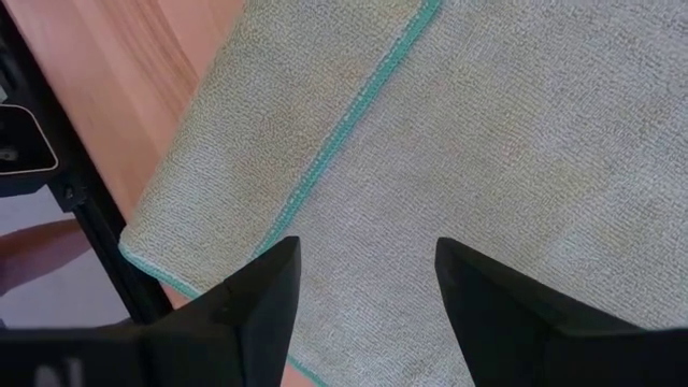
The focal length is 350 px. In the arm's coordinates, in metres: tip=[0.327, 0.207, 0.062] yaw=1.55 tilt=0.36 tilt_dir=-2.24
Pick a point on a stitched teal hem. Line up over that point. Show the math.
Stitched teal hem: pixel (367, 96)
Where the gripper would land: (403, 211)
Gap right in the picture ≈ -0.019 m
Gap up in the picture ≈ 0.058 m
Picture right, in the arm's axes = (cos(yaw), sin(yaw)) = (cos(1.55), sin(1.55)) = (0.021, 1.000)
Picture up, in the arm's axes = (-sin(yaw), cos(yaw)) = (-1.000, 0.021)
Move = gap right × picture right + gap up × picture up = -0.019 × (0.021, 1.000) + 0.058 × (-1.000, 0.021) = (-0.058, -0.018) m
New position = tip + move = (0.327, 0.207) + (-0.058, -0.018) = (0.269, 0.189) m
Distance to move = √((-0.058)² + (-0.018)²) = 0.061 m
Lined up to begin with (within 0.02 m)? 0.061 ≥ 0.02, so no
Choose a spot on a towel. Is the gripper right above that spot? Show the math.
Towel: pixel (400, 123)
Where the gripper would land: (403, 211)
Gap right in the picture ≈ -0.003 m
Gap up in the picture ≈ 0.044 m
Picture right, in the arm's axes = (cos(yaw), sin(yaw)) = (cos(1.55), sin(1.55)) = (0.021, 1.000)
Picture up, in the arm's axes = (-sin(yaw), cos(yaw)) = (-1.000, 0.021)
Move = gap right × picture right + gap up × picture up = -0.003 × (0.021, 1.000) + 0.044 × (-1.000, 0.021) = (-0.044, -0.002) m
New position = tip + move = (0.327, 0.207) + (-0.044, -0.002) = (0.283, 0.205) m
Distance to move = √((-0.044)² + (-0.002)²) = 0.044 m
Lined up (within 0.02 m)? 0.044 ≥ 0.02, so no
